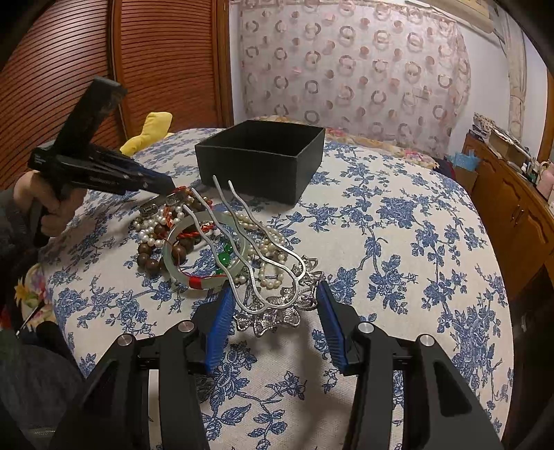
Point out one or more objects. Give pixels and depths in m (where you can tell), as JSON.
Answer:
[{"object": "silver hairpin", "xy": [274, 308], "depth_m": 0.119}, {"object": "open black box", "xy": [261, 156], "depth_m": 0.200}, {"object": "pale jade bangle", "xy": [204, 256]}, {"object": "yellow soft toy", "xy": [148, 135], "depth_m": 0.579}, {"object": "patterned curtain", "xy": [346, 62], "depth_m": 1.409}, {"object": "wooden sideboard", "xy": [512, 194]}]

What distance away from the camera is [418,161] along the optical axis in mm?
1019

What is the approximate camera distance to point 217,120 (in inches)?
50.31

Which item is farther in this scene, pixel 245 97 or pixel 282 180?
pixel 245 97

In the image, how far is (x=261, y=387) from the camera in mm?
103

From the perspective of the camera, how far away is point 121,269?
165mm

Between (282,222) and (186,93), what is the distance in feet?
3.867

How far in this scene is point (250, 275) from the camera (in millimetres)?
146

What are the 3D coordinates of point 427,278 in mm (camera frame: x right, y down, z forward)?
(136, 40, 154)

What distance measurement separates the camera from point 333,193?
0.249m

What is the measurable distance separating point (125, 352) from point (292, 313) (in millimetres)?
94

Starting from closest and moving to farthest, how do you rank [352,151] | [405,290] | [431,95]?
1. [405,290]
2. [352,151]
3. [431,95]

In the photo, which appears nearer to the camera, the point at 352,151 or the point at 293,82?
the point at 352,151

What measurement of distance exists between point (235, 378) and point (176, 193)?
0.175 metres

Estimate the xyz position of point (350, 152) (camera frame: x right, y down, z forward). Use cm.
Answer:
(13.5, -14.8, 35.1)

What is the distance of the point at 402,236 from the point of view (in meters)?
0.193

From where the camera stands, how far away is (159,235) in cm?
18.2

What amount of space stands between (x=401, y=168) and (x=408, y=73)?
6.147 ft
